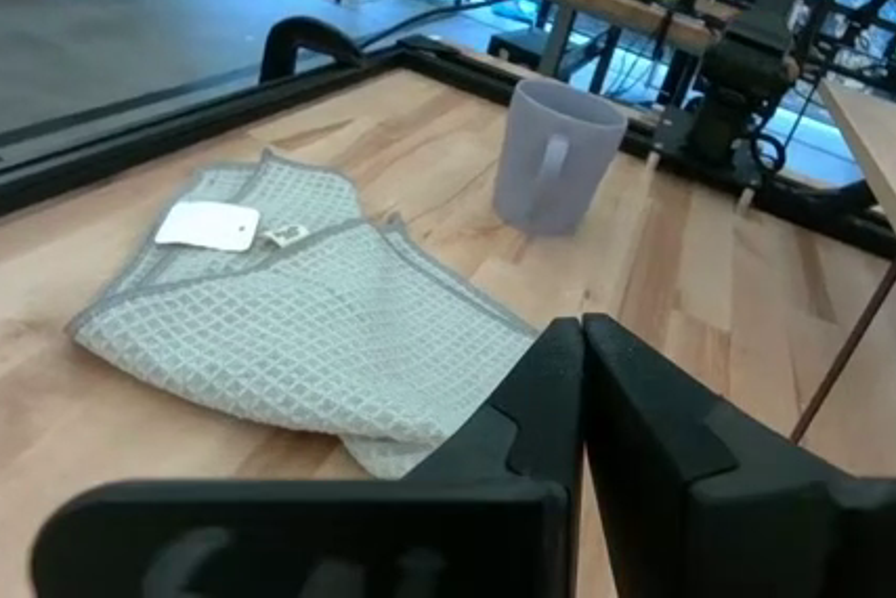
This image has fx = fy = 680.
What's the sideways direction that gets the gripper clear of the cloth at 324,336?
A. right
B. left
A
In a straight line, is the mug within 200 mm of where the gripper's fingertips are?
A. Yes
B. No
B
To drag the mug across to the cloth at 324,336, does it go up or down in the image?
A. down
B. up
A
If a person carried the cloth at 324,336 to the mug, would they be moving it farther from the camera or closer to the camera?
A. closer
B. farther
B
